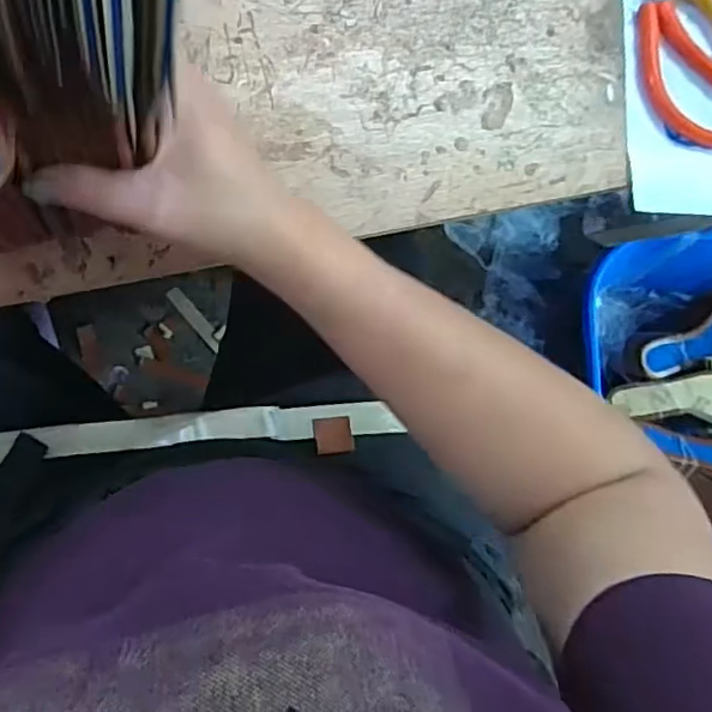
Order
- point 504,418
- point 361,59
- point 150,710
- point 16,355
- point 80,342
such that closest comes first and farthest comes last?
1. point 150,710
2. point 504,418
3. point 361,59
4. point 16,355
5. point 80,342

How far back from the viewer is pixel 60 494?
0.467 m

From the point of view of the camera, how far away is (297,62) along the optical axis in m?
0.388

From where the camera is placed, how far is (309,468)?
484mm

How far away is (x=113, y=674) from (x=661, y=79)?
1.435 ft

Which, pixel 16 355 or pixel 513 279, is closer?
pixel 16 355

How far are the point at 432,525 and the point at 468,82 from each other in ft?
0.939

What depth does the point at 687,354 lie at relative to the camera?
107.8cm

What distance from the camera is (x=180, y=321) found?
3.412ft

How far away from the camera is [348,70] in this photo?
0.395m

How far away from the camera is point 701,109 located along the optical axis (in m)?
0.440

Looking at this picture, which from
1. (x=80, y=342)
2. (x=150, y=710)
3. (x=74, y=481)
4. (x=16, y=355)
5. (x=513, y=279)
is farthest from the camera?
(x=513, y=279)

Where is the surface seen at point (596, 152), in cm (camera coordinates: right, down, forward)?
(14.4, -12.9, 42.8)

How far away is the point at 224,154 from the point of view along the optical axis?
0.902 feet

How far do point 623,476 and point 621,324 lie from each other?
33.86 inches

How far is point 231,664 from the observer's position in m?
0.232

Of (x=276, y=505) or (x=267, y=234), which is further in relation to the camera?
(x=276, y=505)

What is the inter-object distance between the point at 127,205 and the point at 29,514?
0.959 feet

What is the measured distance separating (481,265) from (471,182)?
2.496 feet

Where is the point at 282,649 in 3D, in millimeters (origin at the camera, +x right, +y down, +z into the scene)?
(-27, 93, 234)

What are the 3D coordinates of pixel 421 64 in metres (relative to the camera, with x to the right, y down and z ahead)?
(0.039, -0.183, 0.406)

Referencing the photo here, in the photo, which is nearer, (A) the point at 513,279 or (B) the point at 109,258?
(B) the point at 109,258

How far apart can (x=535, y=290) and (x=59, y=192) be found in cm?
97.2
